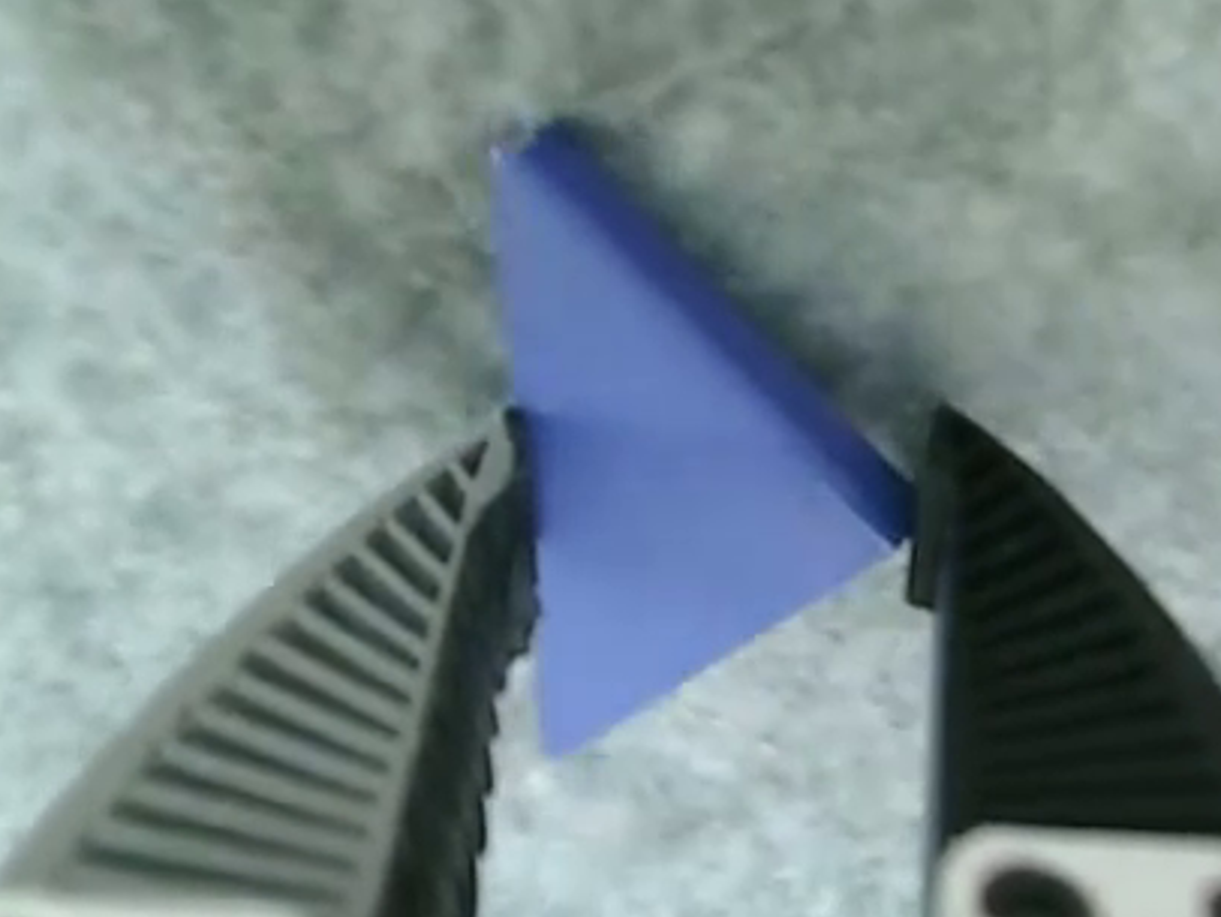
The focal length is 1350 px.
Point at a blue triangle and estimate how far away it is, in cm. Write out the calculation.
Pixel: (669, 476)
Opposite edges: (493, 244), (744, 641)
Size in the image = √((744 − 493)² + (641 − 244)²) = 470 px
Real size ≈ 4.2 cm
Depth = focal length × real size ÷ size in the image = 1350 × 4.2 ÷ 470 = 12.1 cm
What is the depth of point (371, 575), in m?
0.102
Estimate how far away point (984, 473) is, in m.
0.115
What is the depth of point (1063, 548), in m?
0.107
